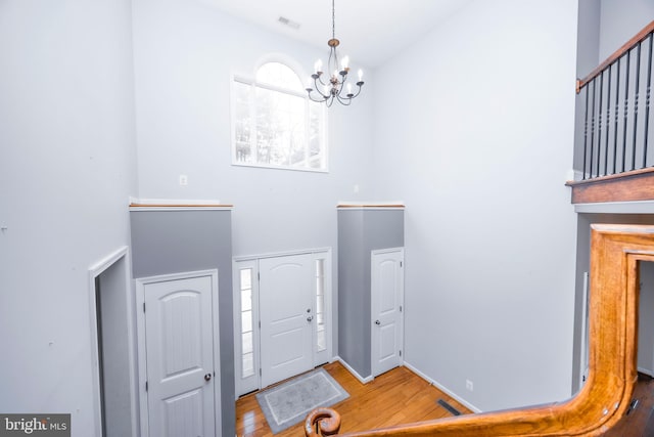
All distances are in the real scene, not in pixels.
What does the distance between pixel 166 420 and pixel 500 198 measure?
4.49 meters

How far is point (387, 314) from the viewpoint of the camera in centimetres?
430

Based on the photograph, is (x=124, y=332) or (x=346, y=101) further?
(x=346, y=101)

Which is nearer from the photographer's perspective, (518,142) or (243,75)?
(518,142)

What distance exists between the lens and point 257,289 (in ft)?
12.6

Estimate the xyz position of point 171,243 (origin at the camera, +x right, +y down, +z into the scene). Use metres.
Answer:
(-1.63, 0.26, 2.70)

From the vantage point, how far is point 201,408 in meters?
2.88

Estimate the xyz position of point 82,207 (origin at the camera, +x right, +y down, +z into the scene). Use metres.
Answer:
(-1.37, -0.06, 1.44)

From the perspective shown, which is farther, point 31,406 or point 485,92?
point 485,92

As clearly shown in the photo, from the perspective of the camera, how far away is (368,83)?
489 cm

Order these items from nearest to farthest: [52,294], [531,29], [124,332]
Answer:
1. [52,294]
2. [124,332]
3. [531,29]

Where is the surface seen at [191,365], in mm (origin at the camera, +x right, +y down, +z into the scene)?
(-1468, 1595, 2799)

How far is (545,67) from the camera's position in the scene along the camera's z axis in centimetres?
271

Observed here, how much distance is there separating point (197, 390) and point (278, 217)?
233 centimetres

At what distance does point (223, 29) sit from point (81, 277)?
12.0 feet

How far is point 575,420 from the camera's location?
1.45 feet

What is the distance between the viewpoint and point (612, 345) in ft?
1.36

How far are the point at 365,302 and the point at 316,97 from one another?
11.4 feet

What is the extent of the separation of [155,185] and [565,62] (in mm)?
4664

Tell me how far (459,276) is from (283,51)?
4.29 metres

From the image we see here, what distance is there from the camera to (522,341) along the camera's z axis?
2.99m

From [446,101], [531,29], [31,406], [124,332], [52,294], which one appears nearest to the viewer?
[31,406]

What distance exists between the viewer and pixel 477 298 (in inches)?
134
